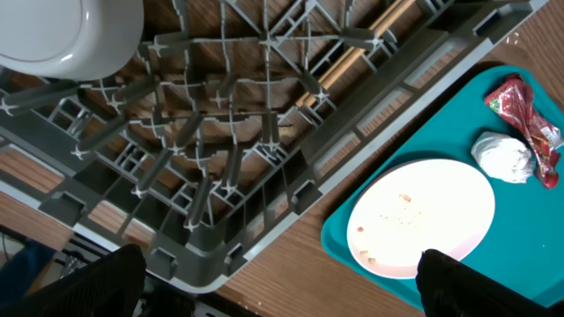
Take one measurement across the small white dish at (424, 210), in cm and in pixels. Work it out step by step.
Physical size: about 18.5 cm
Edges: (348, 243), (491, 189)
Apparent size = sqrt((491 - 348)^2 + (243 - 189)^2) = 153 px
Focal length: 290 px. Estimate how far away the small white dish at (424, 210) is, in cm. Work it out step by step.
Depth = focal length * physical size / apparent size = 290 * 18.5 / 153 = 35.1 cm
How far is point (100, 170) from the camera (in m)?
0.294
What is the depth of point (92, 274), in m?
0.070
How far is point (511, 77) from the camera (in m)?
0.291
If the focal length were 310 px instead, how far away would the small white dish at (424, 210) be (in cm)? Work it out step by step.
Depth = focal length * physical size / apparent size = 310 * 18.5 / 153 = 37.5 cm
